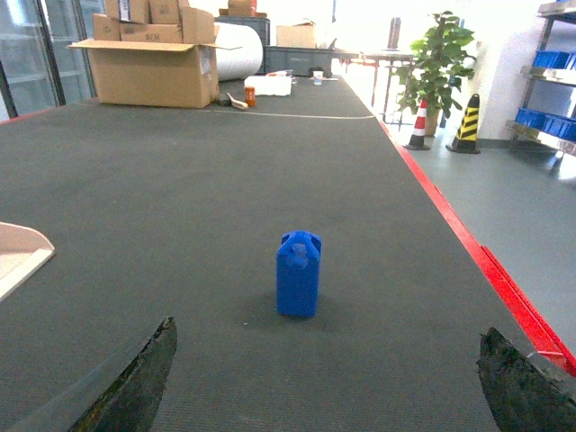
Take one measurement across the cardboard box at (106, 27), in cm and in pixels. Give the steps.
Actual size ≈ 9.3 cm
Edges: (94, 27), (119, 27)
Size in pixels = 119 − 94 = 25 px
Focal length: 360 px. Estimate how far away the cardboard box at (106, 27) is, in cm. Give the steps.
Depth = focal length × actual size ÷ size in pixels = 360 × 9.3 ÷ 25 = 133.9 cm
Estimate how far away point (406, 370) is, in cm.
34.2
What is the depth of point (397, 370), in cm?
34.2
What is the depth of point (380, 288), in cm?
45.7
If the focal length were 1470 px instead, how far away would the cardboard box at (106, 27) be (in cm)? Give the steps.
Depth = focal length × actual size ÷ size in pixels = 1470 × 9.3 ÷ 25 = 546.8 cm
